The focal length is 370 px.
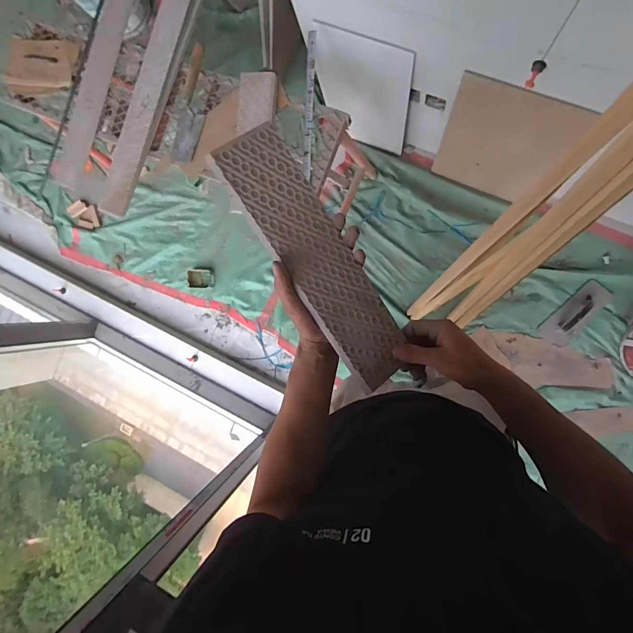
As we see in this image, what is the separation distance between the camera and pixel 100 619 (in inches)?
24.47

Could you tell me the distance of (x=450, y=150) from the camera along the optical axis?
145.7 cm

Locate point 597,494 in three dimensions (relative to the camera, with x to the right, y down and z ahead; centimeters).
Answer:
(33.6, 21.3, 44.3)

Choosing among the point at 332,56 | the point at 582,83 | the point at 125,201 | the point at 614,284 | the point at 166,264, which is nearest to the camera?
the point at 582,83

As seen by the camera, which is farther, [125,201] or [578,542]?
[125,201]

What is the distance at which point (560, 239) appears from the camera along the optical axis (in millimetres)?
725

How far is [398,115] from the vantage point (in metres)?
1.40

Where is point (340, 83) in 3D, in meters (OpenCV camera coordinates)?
(0.095, -0.912, 1.454)

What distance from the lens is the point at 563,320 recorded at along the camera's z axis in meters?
1.53

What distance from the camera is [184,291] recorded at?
1.88m

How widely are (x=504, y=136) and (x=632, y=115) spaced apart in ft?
2.88

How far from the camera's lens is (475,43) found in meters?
0.97

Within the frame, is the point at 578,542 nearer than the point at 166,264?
Yes

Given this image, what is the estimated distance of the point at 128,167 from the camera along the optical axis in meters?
1.18

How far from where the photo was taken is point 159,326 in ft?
5.96

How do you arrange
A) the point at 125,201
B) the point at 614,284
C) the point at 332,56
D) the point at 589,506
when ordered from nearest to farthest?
the point at 589,506, the point at 125,201, the point at 332,56, the point at 614,284

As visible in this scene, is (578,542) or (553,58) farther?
(553,58)

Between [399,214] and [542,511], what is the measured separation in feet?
4.40

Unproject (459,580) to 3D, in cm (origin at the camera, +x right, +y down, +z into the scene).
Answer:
(19.7, 36.5, 51.2)

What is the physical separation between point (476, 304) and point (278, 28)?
138.5cm

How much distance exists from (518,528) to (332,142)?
3.328 feet

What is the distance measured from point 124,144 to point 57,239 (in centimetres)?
115.6

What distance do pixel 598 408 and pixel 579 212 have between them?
1.30m
